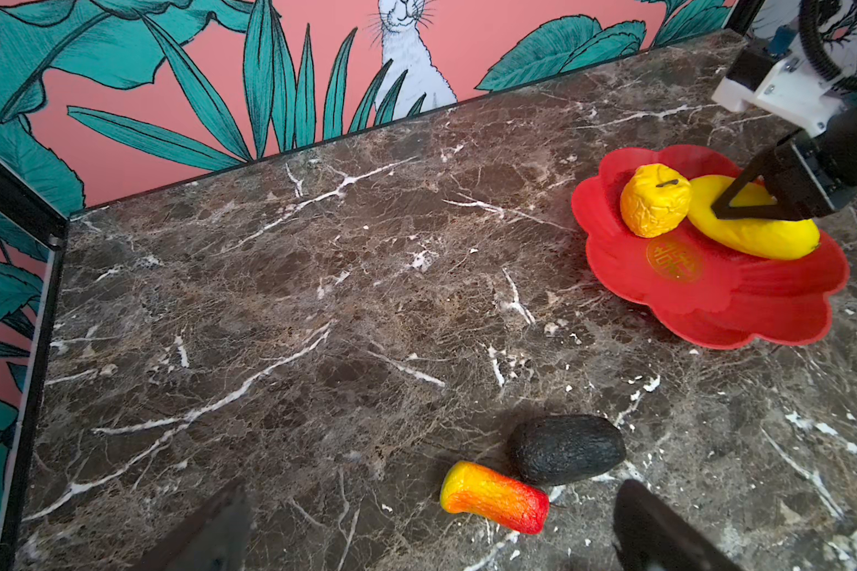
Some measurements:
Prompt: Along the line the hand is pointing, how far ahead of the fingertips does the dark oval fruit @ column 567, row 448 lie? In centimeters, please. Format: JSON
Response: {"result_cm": 14.6}

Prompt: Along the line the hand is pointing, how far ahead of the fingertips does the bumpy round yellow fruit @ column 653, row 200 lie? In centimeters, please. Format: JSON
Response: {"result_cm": 32.2}

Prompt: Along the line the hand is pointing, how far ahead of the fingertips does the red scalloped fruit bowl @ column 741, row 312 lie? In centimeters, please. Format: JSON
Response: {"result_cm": 25.4}

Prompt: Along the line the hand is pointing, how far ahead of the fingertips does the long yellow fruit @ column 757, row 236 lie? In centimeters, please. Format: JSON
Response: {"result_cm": 27.9}

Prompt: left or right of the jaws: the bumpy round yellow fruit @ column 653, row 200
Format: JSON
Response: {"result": "right"}

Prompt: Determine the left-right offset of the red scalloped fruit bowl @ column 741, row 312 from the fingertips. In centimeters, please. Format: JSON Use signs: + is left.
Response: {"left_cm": -31.1}

